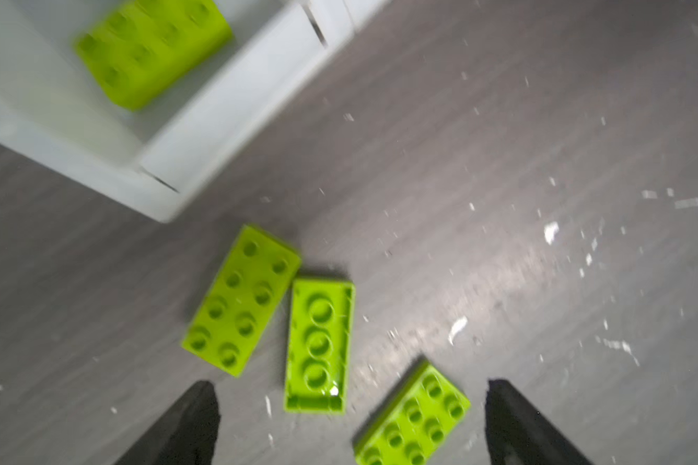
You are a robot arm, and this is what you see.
To head to the studs-up brick located at x=165, y=31, should the green brick located at x=253, y=279 move down or up in the image? Up.
If I nudge the gripper to the left, will it move away from the green brick located at x=253, y=279? No.
If the gripper moves 28 cm forward, will its fingertips overshoot the studs-up brick located at x=165, y=31? Yes.
Say left or right: where is the gripper relative to the studs-up brick located at x=165, y=31 in the picture? Right.
Would 20 cm of travel straight ahead put the fingertips further forward than the green brick located at x=253, y=279? Yes.
